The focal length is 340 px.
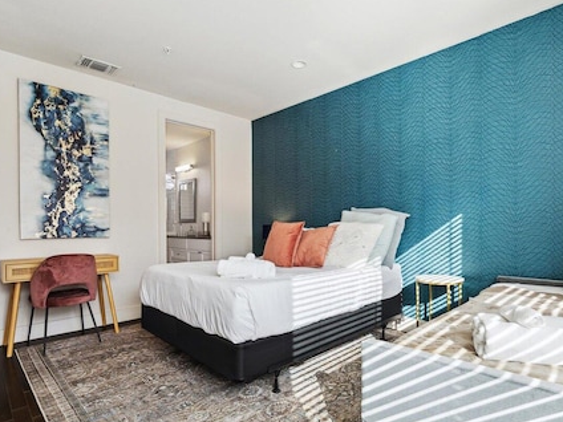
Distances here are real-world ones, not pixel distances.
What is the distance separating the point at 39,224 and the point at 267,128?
3.13 meters

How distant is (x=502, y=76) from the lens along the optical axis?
9.44 feet

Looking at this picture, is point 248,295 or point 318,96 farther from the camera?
point 318,96

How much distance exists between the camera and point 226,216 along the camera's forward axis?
17.0ft

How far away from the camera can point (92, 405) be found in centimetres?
209

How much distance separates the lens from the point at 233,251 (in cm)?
527

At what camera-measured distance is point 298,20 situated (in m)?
2.85

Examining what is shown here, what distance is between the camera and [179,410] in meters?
1.99

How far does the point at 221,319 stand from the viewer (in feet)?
6.82

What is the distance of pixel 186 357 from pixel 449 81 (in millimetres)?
3446

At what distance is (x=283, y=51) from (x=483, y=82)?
1.84 metres

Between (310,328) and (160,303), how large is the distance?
1262 millimetres

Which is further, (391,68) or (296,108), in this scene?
(296,108)

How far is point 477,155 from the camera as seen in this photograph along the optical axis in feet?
9.83

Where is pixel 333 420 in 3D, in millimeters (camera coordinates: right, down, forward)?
(294, 1161, 1800)

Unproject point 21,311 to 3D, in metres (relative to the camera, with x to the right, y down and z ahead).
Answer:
(-2.54, 1.00, 3.43)

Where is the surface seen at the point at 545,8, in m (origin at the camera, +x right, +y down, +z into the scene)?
(2.06, -1.57, 2.64)

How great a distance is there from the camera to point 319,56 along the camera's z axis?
3.45 metres

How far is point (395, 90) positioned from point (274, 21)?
1509mm

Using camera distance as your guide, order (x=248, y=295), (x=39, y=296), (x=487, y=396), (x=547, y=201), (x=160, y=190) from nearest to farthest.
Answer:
1. (x=487, y=396)
2. (x=248, y=295)
3. (x=547, y=201)
4. (x=39, y=296)
5. (x=160, y=190)

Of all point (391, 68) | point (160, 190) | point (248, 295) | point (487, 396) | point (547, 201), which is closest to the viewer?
point (487, 396)

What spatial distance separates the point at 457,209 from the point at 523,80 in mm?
1160

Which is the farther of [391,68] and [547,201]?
[391,68]
